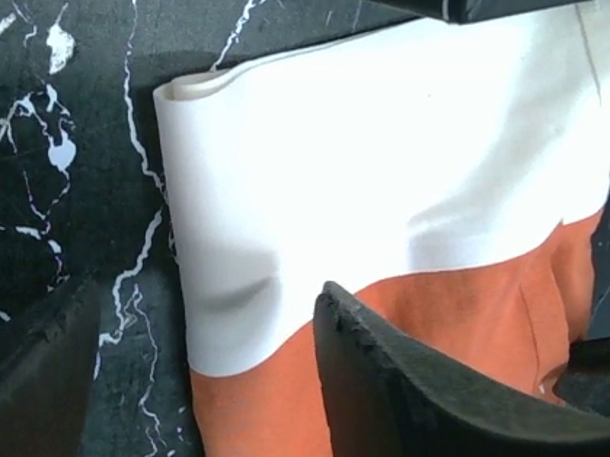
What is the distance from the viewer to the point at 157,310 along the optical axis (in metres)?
0.16

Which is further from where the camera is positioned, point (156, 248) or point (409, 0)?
point (156, 248)

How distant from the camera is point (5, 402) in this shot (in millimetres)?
80

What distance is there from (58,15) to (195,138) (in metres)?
0.04

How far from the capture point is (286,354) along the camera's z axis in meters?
0.17

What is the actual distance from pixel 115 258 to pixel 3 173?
0.112ft

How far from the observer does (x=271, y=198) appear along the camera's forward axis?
0.482ft

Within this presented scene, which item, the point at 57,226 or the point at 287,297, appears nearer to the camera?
the point at 57,226

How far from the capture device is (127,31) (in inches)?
4.87

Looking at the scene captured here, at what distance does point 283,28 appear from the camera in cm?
14.3

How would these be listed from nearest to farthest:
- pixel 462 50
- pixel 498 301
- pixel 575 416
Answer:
pixel 575 416, pixel 462 50, pixel 498 301

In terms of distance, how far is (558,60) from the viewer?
0.17m

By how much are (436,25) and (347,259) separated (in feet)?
0.20

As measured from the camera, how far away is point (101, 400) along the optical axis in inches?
6.42

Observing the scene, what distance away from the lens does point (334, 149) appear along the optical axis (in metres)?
0.15

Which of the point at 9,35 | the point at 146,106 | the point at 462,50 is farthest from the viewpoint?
the point at 462,50

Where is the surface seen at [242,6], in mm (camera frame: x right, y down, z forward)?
(-14, -48, 135)

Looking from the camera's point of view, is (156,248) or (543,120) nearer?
(156,248)

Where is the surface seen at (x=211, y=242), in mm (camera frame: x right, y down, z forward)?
(-22, 3, 145)

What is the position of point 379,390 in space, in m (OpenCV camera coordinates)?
(0.011, 0.024, 0.095)

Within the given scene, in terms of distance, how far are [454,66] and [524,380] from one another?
0.14m
